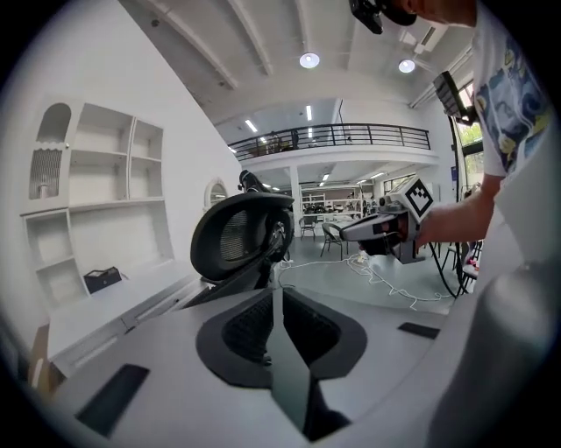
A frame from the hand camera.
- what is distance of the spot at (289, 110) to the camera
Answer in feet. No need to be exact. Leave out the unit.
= 15
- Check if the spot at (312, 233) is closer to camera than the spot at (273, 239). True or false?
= false
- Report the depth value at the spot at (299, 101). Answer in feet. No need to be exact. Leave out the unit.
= 14
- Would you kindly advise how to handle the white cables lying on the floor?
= Please gather them gently in loose loops, without tugging, in case they are still plugged in.
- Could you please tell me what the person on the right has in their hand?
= The person is holding a handheld device with a black-and-white square marker on it.
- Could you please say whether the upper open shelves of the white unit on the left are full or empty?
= They look empty.
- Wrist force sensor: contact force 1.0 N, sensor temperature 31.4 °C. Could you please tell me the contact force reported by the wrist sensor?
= 1.0 N
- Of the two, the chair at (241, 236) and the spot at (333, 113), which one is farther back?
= spot at (333, 113)
